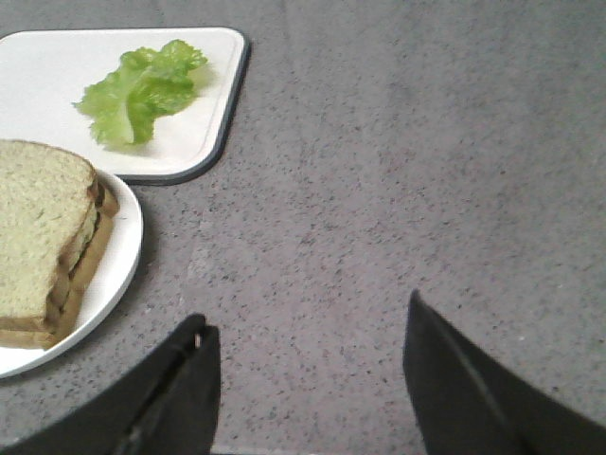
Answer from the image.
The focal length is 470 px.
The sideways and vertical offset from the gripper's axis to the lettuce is 14.4 centimetres left and 3.1 centimetres up.
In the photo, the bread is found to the left of the gripper.
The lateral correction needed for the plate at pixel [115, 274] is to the left.
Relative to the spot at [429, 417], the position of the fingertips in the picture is higher.
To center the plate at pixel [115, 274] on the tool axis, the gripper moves 13.3 centimetres left and 8.1 centimetres down.
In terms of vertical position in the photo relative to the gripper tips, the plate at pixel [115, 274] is further up.
